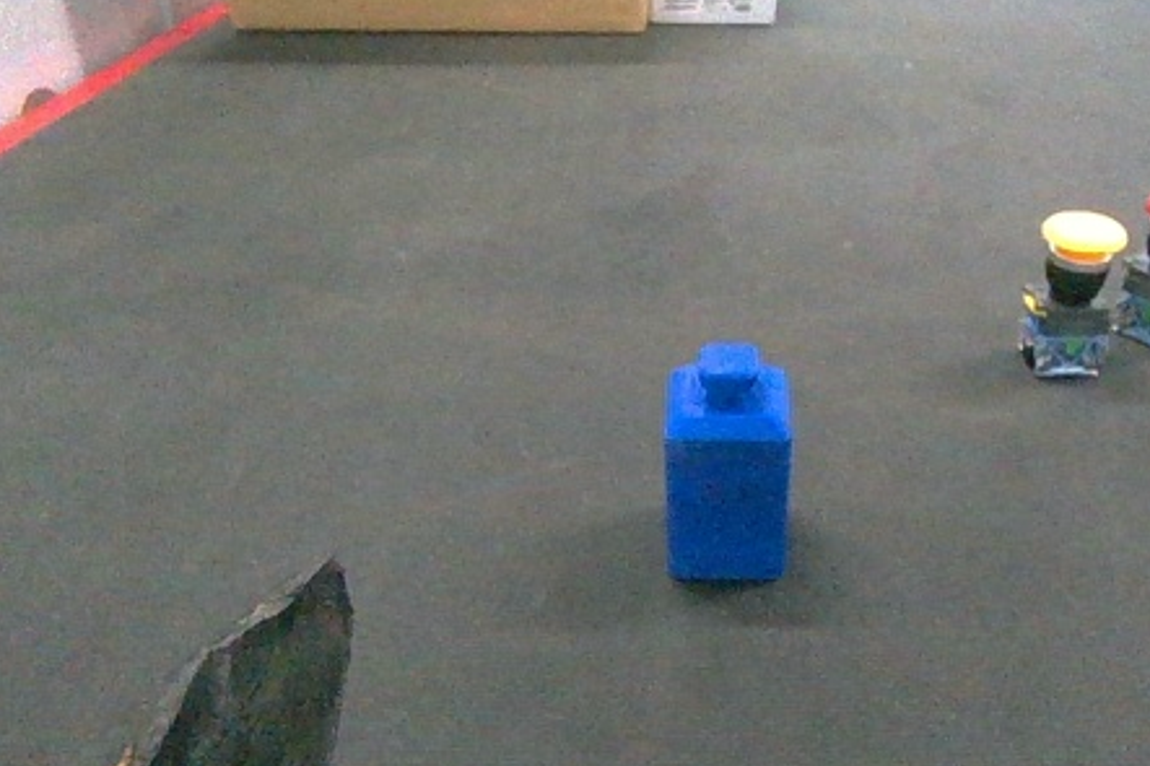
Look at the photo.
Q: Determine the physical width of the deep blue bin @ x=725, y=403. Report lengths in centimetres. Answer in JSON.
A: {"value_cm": 4.4}
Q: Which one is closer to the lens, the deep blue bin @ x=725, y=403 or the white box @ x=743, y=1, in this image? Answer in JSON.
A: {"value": "deep blue bin"}
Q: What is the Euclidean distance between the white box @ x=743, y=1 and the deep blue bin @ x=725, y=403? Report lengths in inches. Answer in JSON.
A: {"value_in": 34.6}
